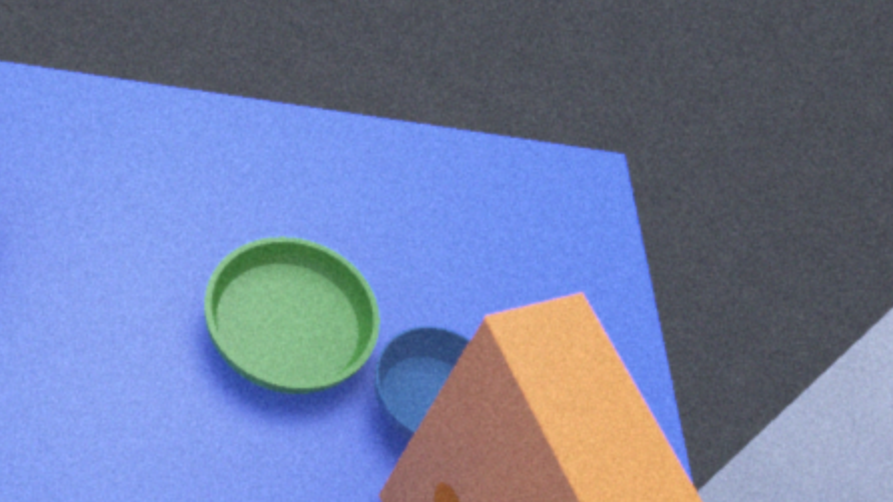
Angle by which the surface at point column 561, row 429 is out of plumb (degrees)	90
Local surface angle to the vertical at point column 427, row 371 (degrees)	90
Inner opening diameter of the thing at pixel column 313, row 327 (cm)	8
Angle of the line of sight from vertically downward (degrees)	40
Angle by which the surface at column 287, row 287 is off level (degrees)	0
